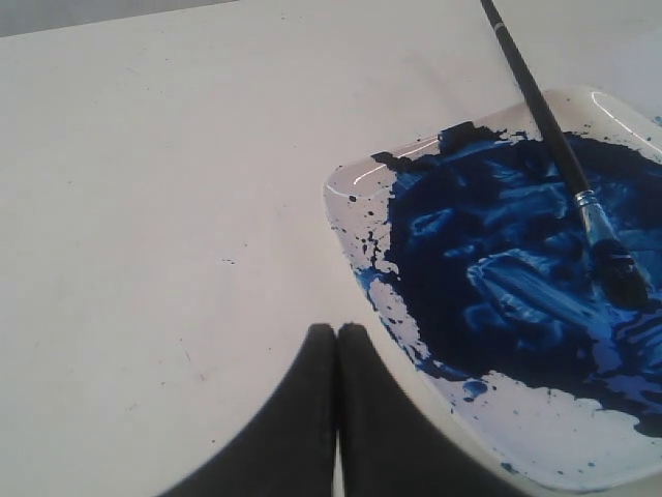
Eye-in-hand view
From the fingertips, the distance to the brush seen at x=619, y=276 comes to 193 mm.
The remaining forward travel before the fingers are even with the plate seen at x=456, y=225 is 171 mm.
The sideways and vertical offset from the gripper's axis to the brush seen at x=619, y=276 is 140 mm right and 40 mm down.
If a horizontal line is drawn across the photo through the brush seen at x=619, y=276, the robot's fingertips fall below it.
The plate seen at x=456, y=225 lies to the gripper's right.
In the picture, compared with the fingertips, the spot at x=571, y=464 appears lower.
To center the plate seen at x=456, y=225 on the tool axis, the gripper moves 71 mm right and 30 mm down.
